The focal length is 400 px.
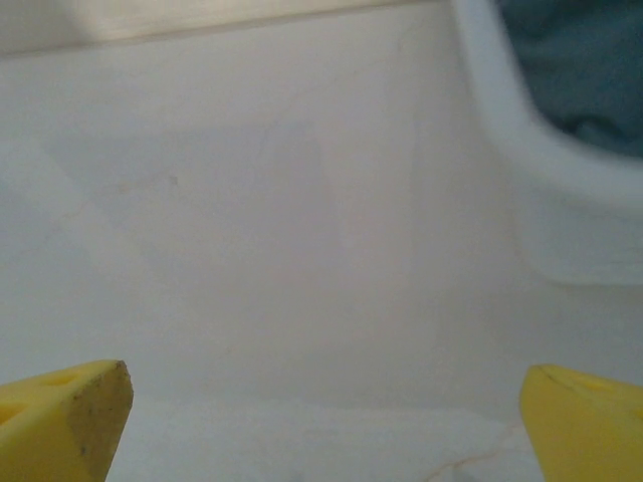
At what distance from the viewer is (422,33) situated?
33.9cm

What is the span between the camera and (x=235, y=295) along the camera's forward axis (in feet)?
0.701

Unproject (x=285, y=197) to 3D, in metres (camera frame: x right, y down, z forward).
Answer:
(-0.021, -0.028, 0.251)

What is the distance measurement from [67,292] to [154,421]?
0.106 metres

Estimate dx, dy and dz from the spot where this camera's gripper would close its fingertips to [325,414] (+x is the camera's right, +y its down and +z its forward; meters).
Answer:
(0.001, 0.041, 0.076)

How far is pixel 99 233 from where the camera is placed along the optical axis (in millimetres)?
260

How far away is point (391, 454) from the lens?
0.157 metres

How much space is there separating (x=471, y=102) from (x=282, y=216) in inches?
6.15

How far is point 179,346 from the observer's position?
20.1 cm

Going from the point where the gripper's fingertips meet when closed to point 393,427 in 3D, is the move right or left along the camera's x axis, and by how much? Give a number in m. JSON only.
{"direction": "right", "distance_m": 0.029}

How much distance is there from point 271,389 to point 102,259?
0.142 metres

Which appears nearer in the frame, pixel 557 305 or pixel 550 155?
pixel 550 155

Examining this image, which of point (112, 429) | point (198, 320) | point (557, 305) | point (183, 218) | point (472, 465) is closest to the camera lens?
point (112, 429)

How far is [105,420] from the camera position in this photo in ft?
0.282

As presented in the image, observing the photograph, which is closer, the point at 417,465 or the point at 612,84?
the point at 417,465

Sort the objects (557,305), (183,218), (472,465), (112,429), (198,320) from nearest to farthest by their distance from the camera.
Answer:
(112,429) → (472,465) → (557,305) → (198,320) → (183,218)

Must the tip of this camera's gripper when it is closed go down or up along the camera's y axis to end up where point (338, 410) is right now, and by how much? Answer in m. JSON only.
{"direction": "down", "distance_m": 0.040}

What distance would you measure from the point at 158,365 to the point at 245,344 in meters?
0.045

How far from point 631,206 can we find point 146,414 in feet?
0.655

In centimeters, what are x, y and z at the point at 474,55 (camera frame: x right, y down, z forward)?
(5.2, -6.3, 13.2)

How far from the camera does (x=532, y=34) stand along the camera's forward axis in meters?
0.248

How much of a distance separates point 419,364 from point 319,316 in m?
0.052

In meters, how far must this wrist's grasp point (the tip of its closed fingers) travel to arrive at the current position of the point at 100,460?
0.052

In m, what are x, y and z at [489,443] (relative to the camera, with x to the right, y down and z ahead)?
(0.067, 0.079, 0.153)

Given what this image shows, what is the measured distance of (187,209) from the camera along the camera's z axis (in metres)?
0.260

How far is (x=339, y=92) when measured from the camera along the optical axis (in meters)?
0.308
